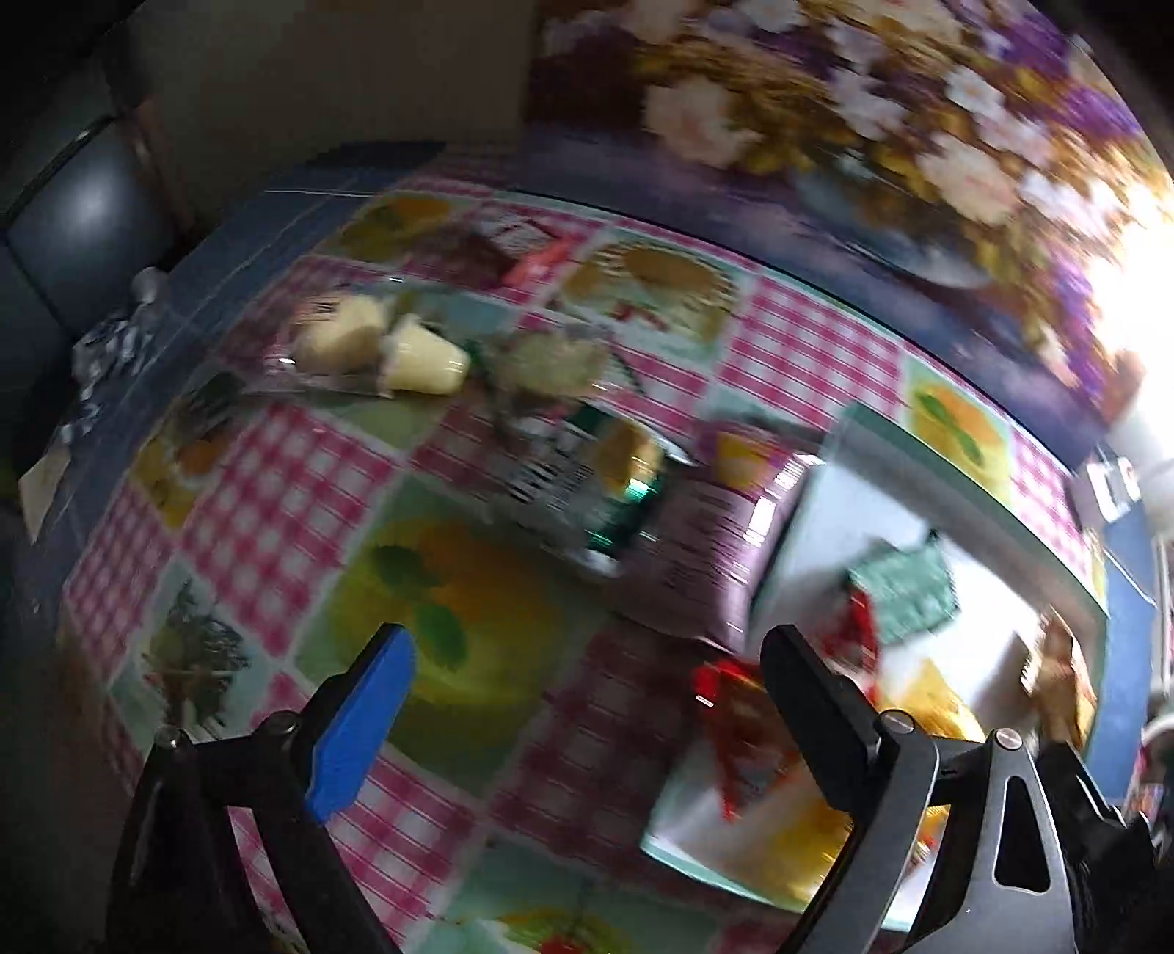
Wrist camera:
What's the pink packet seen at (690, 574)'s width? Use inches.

Roughly 2 inches

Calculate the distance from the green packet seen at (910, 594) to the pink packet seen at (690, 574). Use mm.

Roughly 109 millimetres

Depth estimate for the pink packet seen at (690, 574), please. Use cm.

Roughly 16 centimetres

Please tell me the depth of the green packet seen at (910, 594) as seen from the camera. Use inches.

Roughly 6 inches

